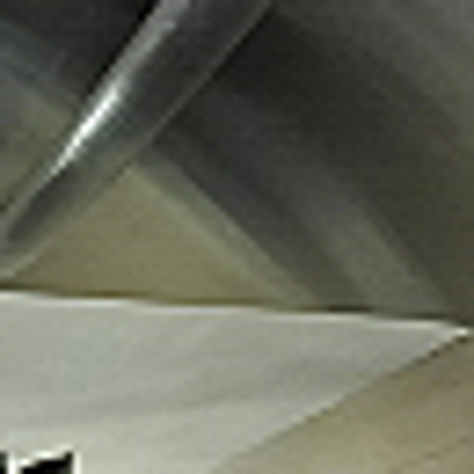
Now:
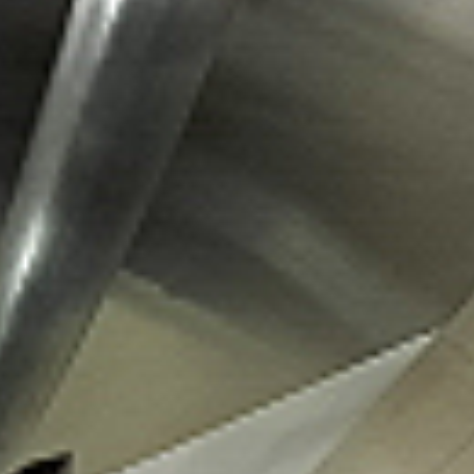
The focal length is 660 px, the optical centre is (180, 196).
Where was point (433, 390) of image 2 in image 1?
[448, 384]
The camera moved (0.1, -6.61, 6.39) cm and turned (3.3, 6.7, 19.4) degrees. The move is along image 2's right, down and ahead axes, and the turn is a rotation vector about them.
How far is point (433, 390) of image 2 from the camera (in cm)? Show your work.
Match in image 1: (448, 384)
Lens distortion: small
Corrected for the turn = (448, 384) rotated by (-3.3, -6.7, -19.4) degrees = (417, 331)
Parallax in y = 331 - 390 = -59 px
Pixels from centre = 331 - 196 = 135 px
Depth = (focal length · move down - pixels from centre · move ahead) / parallax = (660 · (-6.61) - 135 · 6.39) / (-59) = (-4362.6 - 862.65) / (-59) = -5225.25 / (-59) = 88.6 cm
